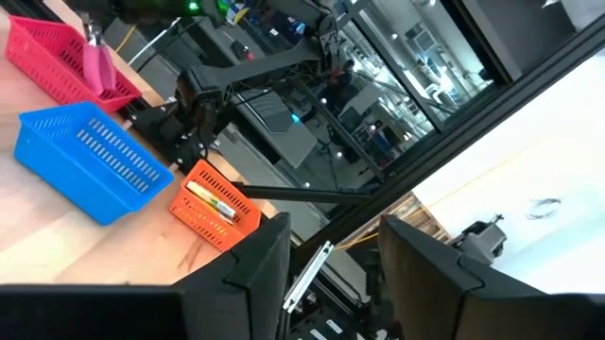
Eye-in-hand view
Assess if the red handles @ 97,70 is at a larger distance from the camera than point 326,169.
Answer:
Nope.
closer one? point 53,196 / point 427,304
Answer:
Point 427,304, it seems.
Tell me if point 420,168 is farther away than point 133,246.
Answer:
Yep.
